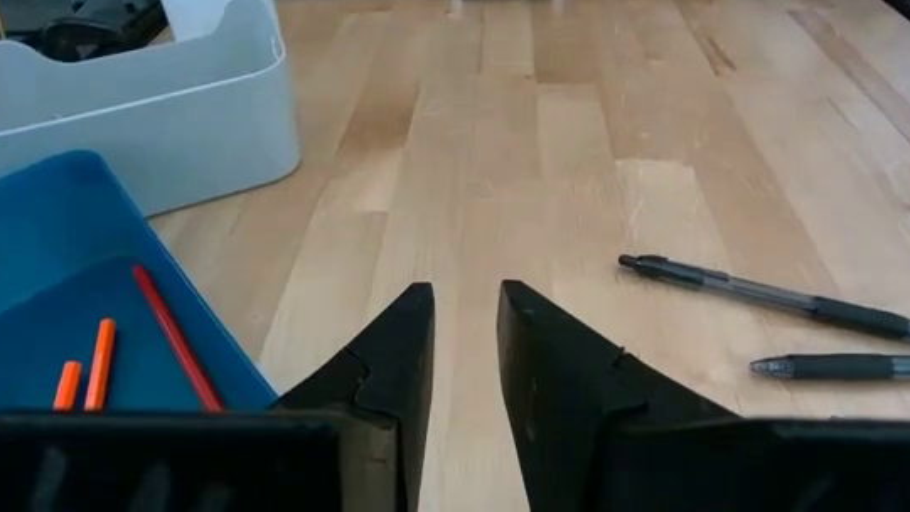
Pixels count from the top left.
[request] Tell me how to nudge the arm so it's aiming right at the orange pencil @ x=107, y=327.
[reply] Left 16.5cm, down 9.0cm
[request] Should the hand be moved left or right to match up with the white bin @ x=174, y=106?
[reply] Left
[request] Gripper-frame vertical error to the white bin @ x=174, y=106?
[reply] Up 0.9cm
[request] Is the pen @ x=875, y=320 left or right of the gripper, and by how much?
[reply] Right 19.8cm
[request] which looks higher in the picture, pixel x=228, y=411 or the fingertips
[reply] The fingertips
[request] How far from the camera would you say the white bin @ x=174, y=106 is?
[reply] 29.9cm
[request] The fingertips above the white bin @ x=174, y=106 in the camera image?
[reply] No
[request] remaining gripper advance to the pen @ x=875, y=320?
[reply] 11.9cm
